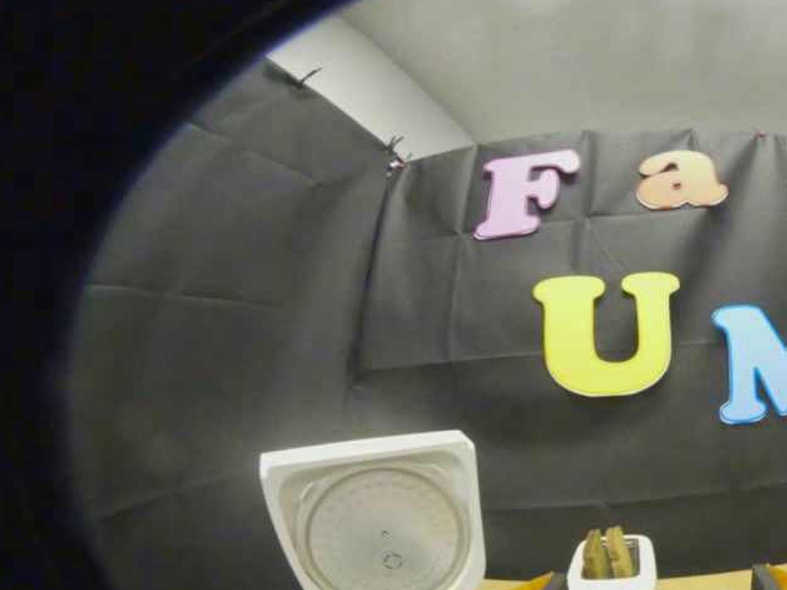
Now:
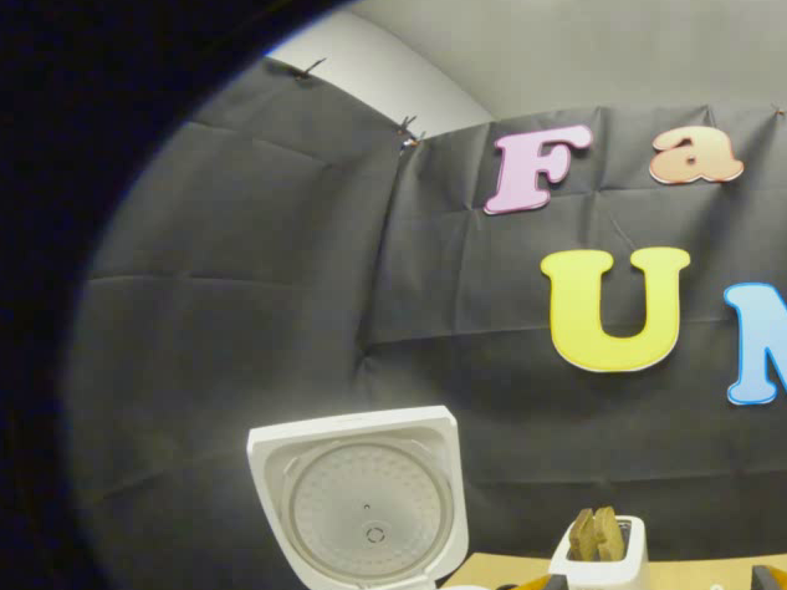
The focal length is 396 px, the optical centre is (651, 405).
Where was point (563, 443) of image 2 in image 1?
[561, 467]
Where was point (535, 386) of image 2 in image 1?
[530, 411]
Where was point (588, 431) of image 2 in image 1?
[585, 454]
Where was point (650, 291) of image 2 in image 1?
[642, 316]
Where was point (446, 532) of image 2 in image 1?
[463, 558]
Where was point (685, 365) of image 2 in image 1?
[678, 386]
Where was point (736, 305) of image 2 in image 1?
[725, 327]
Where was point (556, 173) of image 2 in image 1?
[545, 199]
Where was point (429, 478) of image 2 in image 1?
[447, 504]
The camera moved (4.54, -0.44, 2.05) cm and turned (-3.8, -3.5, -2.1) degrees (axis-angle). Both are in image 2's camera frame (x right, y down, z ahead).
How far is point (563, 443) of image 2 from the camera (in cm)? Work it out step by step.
In image 1: (561, 467)
Lens distortion: too large to triangulate
Depth ~ 92.2 cm
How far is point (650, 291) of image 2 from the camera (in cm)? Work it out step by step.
In image 1: (642, 316)
Lens distortion: too large to triangulate
Depth ~ 89.0 cm
